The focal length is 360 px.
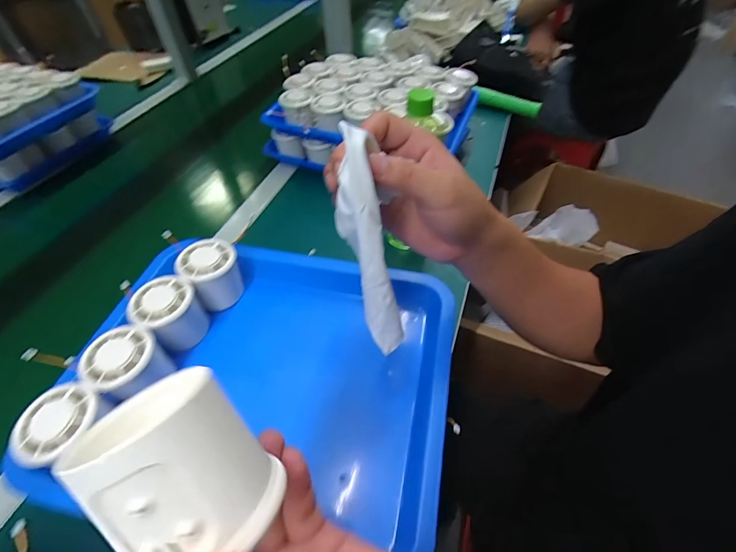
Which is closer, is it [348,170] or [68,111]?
[348,170]

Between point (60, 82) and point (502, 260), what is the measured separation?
2.766ft

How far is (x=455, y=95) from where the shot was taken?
1.994 feet

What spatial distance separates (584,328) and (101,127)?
3.042ft

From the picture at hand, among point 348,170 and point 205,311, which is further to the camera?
point 205,311

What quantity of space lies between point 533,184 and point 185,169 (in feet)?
3.668

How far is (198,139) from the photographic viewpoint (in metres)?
1.056

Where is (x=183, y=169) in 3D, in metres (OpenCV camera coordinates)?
(-0.527, -0.306, 1.033)

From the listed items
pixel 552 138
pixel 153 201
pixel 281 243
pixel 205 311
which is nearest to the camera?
pixel 205 311

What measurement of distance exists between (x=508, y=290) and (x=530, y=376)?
0.527m

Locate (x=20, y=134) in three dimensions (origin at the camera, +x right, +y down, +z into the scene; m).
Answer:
(-0.589, -0.239, 0.612)

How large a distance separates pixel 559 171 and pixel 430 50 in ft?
1.906

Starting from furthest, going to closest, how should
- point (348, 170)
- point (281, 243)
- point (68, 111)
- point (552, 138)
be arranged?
1. point (552, 138)
2. point (68, 111)
3. point (281, 243)
4. point (348, 170)

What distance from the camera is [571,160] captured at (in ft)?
4.410

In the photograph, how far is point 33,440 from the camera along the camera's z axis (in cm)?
26.1

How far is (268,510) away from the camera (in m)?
0.128

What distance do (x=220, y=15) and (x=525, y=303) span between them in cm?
119.2

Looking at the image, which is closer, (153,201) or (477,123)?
(477,123)

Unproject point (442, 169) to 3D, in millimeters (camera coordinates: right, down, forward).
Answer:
(51, -74, 250)

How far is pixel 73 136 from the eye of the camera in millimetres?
706

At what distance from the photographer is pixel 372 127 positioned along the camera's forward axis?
0.242 m

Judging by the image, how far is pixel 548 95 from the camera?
118.9cm

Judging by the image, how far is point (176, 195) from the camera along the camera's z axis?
39.79 inches
